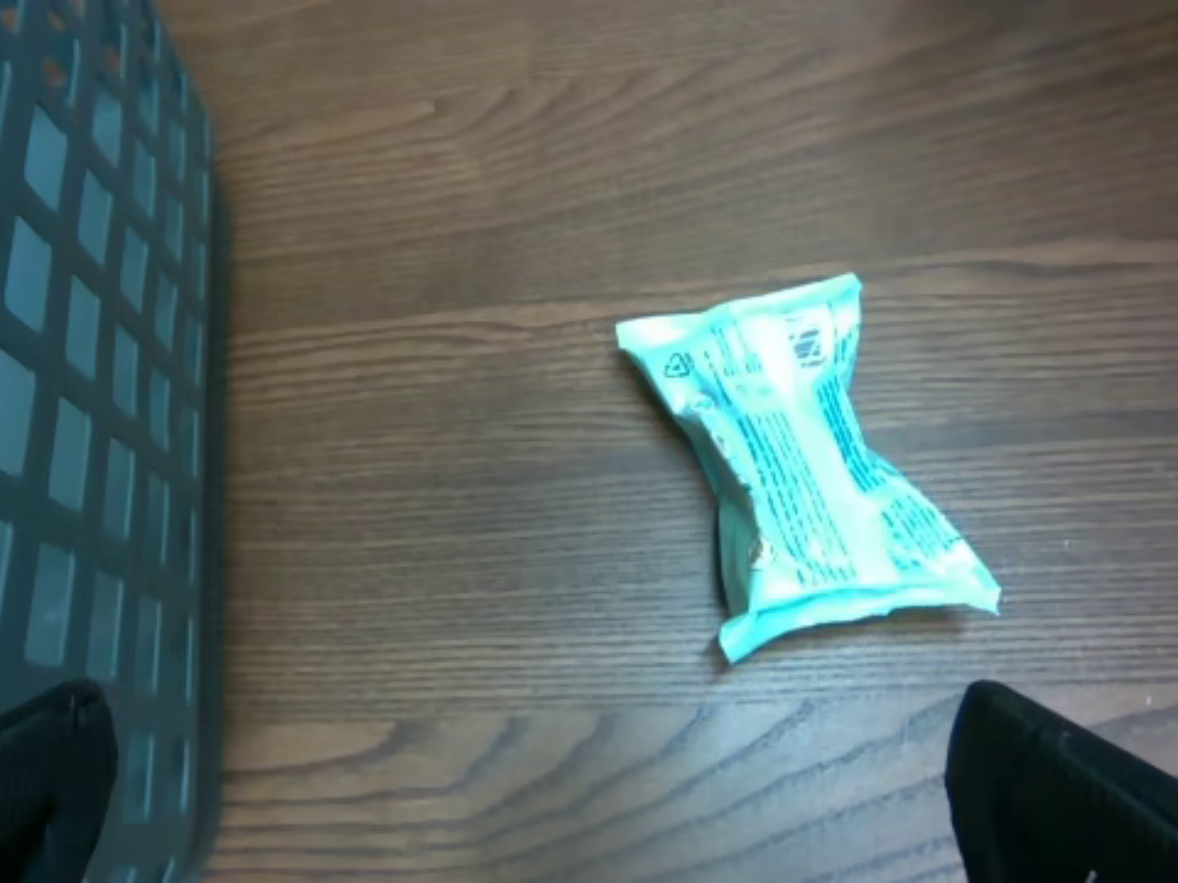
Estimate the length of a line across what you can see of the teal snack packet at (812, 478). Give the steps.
Physical size ~ 11.4 cm
Edges: (751, 297), (859, 615)
Size in the image = sqrt((859 - 751)**2 + (615 - 297)**2) = 336 px
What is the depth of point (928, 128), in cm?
33.2
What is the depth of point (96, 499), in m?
0.20
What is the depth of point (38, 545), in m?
0.17
